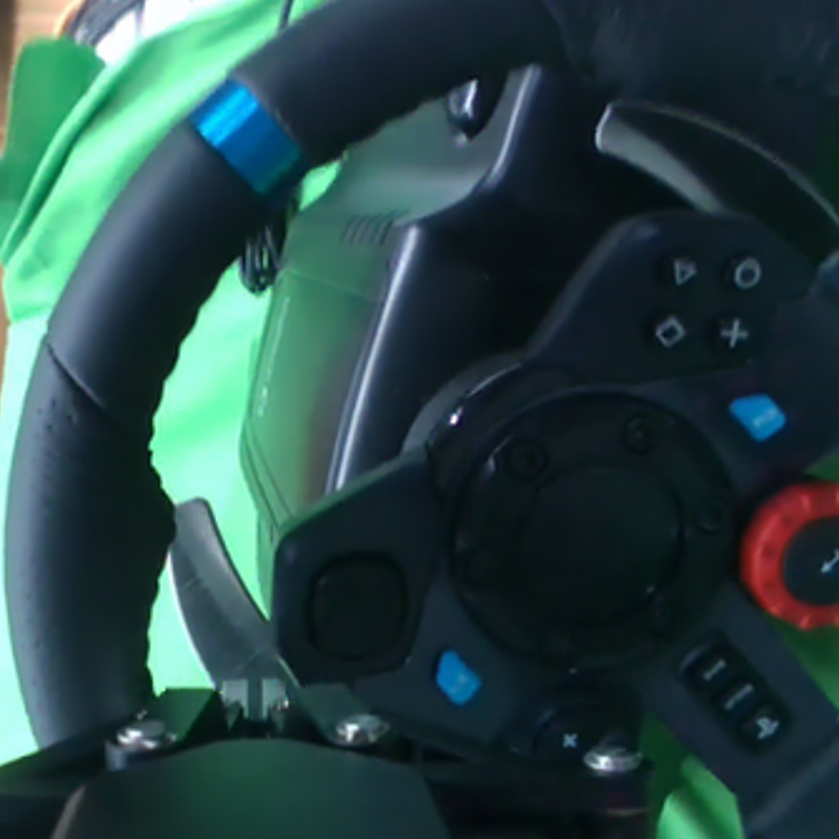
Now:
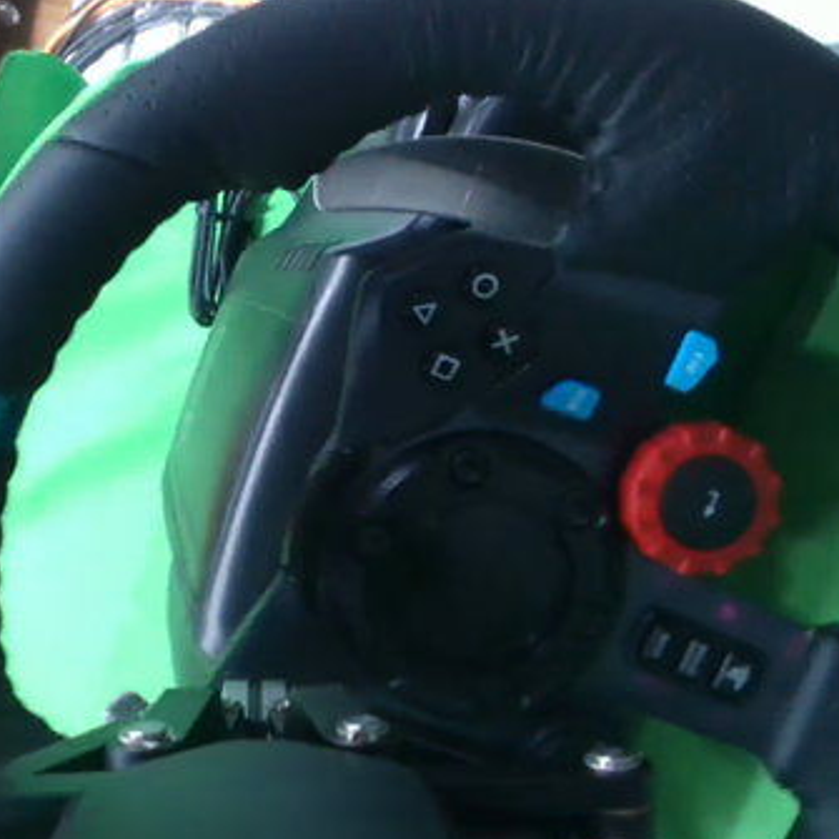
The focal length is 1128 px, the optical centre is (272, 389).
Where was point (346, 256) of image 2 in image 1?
[416, 228]
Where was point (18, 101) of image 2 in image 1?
[39, 85]
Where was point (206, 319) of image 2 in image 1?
[258, 288]
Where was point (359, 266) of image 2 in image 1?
[432, 239]
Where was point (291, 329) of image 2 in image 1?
[368, 305]
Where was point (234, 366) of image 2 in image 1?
[305, 343]
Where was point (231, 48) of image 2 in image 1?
[303, 52]
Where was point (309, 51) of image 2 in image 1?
[381, 44]
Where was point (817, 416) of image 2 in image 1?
out of view
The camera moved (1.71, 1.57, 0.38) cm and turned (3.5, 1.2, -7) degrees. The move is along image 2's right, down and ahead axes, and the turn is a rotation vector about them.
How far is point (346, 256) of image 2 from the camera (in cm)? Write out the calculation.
In image 1: (416, 228)
Lens distortion: small
Corrected for the turn = (416, 228) rotated by (-3.5, -1.2, 7) degrees = (405, 315)
Parallax in x = 405 − 346 = 59 px
Pixels from centre = 405 − 272 = 133 px
Depth = (focal length × move right − pixels from centre × move ahead) / parallax = (1128 × 1.71 − 133 × 0.38) / 59 = (1928.88 − 50.54) / 59 = 1878.34 / 59 = 31.8 cm
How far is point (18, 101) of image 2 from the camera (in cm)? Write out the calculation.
In image 1: (39, 85)
Lens distortion: small
Corrected for the turn = (39, 85) rotated by (-3.5, -1.2, 7) degrees = (52, 129)
Parallax in x = 52 − 18 = 34 px
Pixels from centre = 52 − 272 = -220 px
Depth = (focal length × move right − pixels from centre × move ahead) / parallax = (1128 × 1.71 − (-220) × 0.38) / 34 = (1928.88 − (-83.6)) / 34 = 2012.48 / 34 = 59.2 cm
